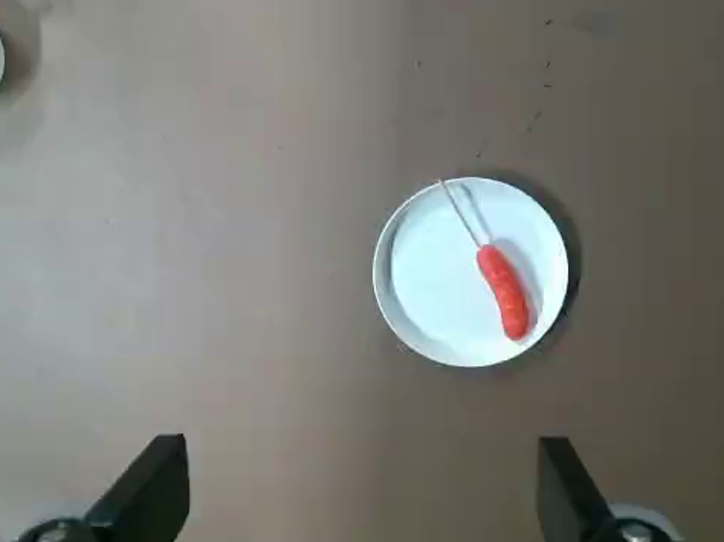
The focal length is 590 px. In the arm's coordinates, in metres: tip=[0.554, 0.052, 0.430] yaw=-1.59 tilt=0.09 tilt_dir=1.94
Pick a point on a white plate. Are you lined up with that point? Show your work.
White plate: pixel (436, 301)
Going straight down, the gripper lands at: (427, 227)
Offset right in the image ≈ 0.008 m
Offset up in the image ≈ -0.074 m
Image right, in the arm's axes = (cos(yaw), sin(yaw)) = (cos(-1.59), sin(-1.59)) = (-0.019, -1.000)
Image up, in the arm's axes = (-sin(yaw), cos(yaw)) = (1.000, -0.019)
Move = offset right * image right + offset up * image up = 0.008 * (-0.019, -1.000) + (-0.074) * (1.000, -0.019) = (-0.074, -0.007) m
Goal = tip + move = (0.554, 0.052) + (-0.074, -0.007) = (0.480, 0.045) m
Distance to move = sqrt((-0.074)^2 + (-0.007)^2) = 0.074 m
Lined up (within 0.02 m)? 0.074 >= 0.02, so no
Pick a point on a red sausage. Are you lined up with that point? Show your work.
Red sausage: pixel (500, 277)
Going straight down, the gripper lands at: (427, 227)
Offset right in the image ≈ 0.068 m
Offset up in the image ≈ -0.044 m
Image right, in the arm's axes = (cos(yaw), sin(yaw)) = (cos(-1.59), sin(-1.59)) = (-0.019, -1.000)
Image up, in the arm's axes = (-sin(yaw), cos(yaw)) = (1.000, -0.019)
Move = offset right * image right + offset up * image up = 0.068 * (-0.019, -1.000) + (-0.044) * (1.000, -0.019) = (-0.045, -0.067) m
Goal = tip + move = (0.554, 0.052) + (-0.045, -0.067) = (0.509, -0.015) m
Distance to move = sqrt((-0.045)^2 + (-0.067)^2) = 0.081 m
Lined up (within 0.02 m)? 0.081 >= 0.02, so no
